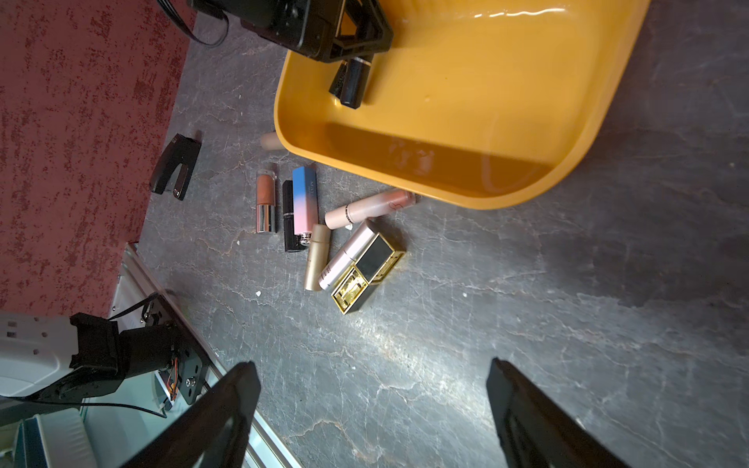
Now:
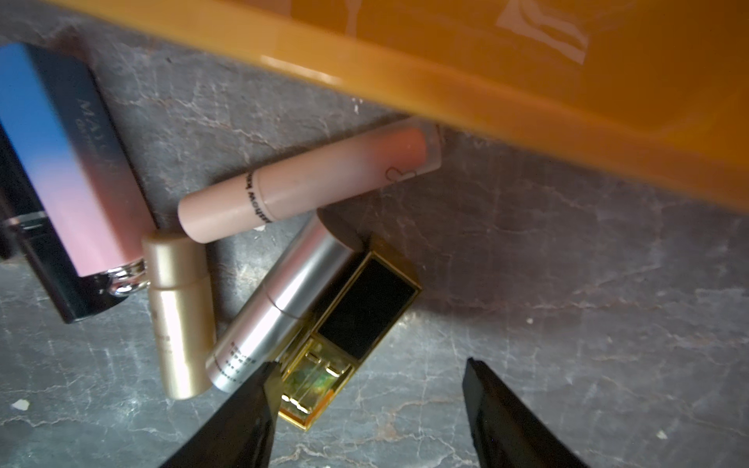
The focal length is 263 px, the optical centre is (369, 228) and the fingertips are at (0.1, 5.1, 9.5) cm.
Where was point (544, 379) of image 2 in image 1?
[476, 339]
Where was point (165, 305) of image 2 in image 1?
[313, 248]
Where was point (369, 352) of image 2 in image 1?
[376, 282]
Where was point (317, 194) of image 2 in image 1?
[367, 213]
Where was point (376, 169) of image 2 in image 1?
[387, 205]
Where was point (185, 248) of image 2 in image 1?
[324, 229]
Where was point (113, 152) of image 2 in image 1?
[314, 197]
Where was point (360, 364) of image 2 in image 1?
[373, 291]
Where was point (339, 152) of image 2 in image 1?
[375, 198]
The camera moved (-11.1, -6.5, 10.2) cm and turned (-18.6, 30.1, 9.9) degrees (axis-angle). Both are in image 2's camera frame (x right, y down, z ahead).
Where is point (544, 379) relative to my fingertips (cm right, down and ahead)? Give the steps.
Same point in image 1: (476, 339)
Lens distortion: small
Without the rotation = (476, 339) rotated by (18.6, -30.1, -9.9) degrees = (338, 236)
Disparity in x = 338 - 544 = -206 px
Pixels from centre = 338 - 369 = -31 px
Depth = (focal length · move right - pixels from centre · move ahead) / disparity = (263 · (-11.1) - (-31) · 10.2) / (-206) = (-2919.3 - (-316.2)) / (-206) = -2603.1 / (-206) = 12.6 cm
Right of the camera ≈ 8.4 cm
Down from the camera ≈ 6.7 cm
From the fingertips = (right, down, depth) - fingertips = (8.4, 6.7, 12.6) - (0.1, 5.1, 9.5) = (8.3, 1.6, 3.1) cm
Would the fingertips close on that exact spot? no
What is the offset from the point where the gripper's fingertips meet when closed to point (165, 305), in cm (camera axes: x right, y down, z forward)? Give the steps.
Same point in image 1: (313, 248)
Lens distortion: small
Without the rotation = (313, 248) rotated by (18.6, -30.1, -9.9) degrees = (124, 180)
Disparity in y = 180 - 305 = -125 px
Pixels from centre = 180 - 228 = -48 px
Depth = (focal length · move down - pixels from centre · move ahead) / disparity = (263 · (-6.5) - (-48) · 10.2) / (-125) = (-1709.5 - (-489.6)) / (-125) = -1219.9 / (-125) = 9.8 cm
Right of the camera ≈ -7.6 cm
Down from the camera ≈ 2.7 cm
From the fingertips = (right, down, depth) - fingertips = (-7.6, 2.7, 9.8) - (0.1, 5.1, 9.5) = (-7.7, -2.4, 0.3) cm
Would the fingertips close on that exact spot? no
